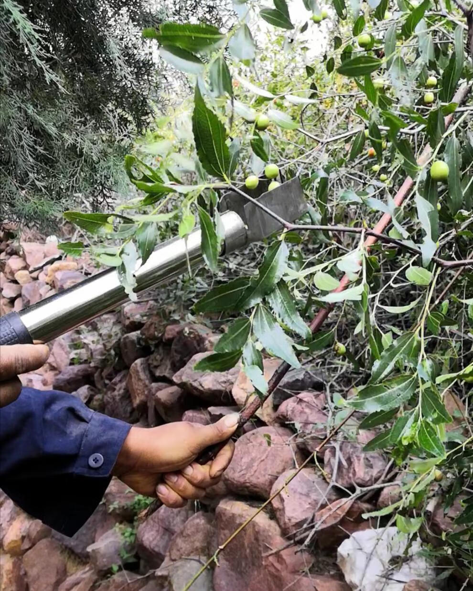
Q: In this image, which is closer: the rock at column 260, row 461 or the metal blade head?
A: Between the metal blade head and the rock at column 260, row 461, the nearer to the camera turns out to be the metal blade head.
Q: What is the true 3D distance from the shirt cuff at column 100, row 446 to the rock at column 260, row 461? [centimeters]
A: Measured point to point, the shirt cuff at column 100, row 446 and the rock at column 260, row 461 are 33.8 centimetres apart.
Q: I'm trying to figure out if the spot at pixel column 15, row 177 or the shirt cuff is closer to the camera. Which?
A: When the spot at pixel column 15, row 177 and the shirt cuff are compared by distance to the camera, the closer is the shirt cuff.
